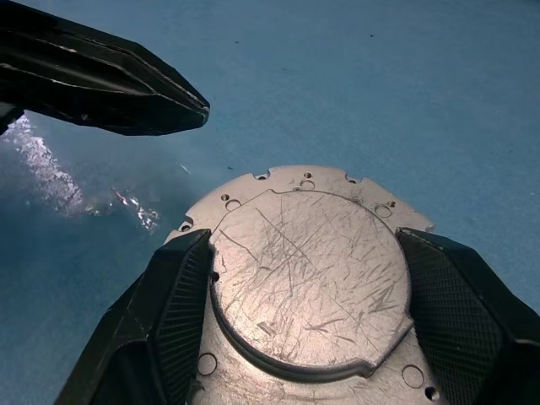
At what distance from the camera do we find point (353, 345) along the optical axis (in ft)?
0.260

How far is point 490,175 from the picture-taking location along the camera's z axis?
0.608 ft

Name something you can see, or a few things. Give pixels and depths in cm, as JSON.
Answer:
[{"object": "lid", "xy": [307, 279], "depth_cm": 9.1}]

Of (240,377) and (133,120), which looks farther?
(133,120)

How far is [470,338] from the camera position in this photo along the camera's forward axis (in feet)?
0.218

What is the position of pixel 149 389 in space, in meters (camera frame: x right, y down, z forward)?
(-0.022, 0.035, 0.063)

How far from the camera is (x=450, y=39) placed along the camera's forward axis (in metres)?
0.279

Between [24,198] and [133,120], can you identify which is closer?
[133,120]

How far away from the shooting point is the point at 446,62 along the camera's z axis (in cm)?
25.5

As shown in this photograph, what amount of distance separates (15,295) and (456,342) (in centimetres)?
16.1

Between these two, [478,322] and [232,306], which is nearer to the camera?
[478,322]

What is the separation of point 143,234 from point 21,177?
0.081m

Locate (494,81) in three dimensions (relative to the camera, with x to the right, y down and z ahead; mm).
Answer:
(170, -91, 244)

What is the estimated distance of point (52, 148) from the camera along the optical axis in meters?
0.189

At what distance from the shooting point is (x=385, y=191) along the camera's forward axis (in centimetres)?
11.5

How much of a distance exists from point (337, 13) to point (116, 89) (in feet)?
0.866

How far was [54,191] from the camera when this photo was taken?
17.1 centimetres

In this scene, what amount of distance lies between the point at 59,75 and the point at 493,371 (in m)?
0.129
